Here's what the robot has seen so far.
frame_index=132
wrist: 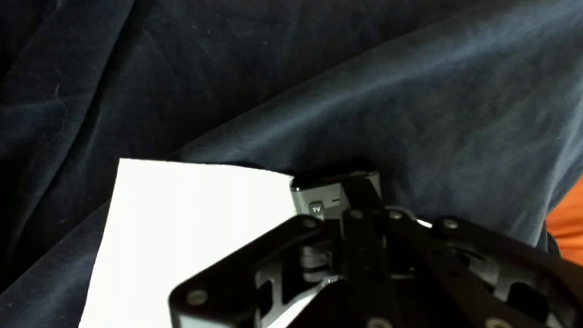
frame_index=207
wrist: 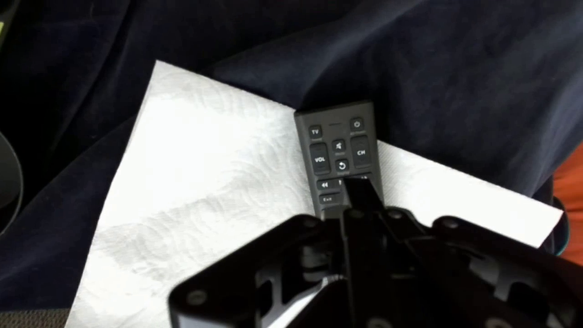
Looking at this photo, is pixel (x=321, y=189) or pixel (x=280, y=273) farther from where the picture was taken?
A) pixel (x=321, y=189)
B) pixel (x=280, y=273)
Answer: A
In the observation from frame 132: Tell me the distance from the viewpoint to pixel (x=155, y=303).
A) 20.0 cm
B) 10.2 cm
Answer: A
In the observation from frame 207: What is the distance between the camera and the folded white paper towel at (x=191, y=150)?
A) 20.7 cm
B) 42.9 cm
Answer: A
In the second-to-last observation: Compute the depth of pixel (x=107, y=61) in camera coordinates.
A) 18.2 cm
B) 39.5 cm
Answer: A
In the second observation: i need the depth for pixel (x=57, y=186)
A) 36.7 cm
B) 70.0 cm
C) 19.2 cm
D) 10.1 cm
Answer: C
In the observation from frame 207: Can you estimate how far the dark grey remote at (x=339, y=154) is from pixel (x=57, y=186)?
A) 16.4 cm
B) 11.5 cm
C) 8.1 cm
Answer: A
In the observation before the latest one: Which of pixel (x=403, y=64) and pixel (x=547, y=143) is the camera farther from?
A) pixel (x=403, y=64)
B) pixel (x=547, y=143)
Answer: B
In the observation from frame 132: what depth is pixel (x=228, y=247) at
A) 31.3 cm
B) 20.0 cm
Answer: B
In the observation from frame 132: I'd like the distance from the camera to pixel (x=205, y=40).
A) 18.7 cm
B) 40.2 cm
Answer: A
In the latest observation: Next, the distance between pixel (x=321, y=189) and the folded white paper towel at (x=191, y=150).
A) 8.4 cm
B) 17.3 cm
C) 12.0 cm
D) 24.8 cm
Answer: A
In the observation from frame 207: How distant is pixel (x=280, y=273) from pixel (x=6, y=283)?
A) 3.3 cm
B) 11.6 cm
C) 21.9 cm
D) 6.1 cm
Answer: C
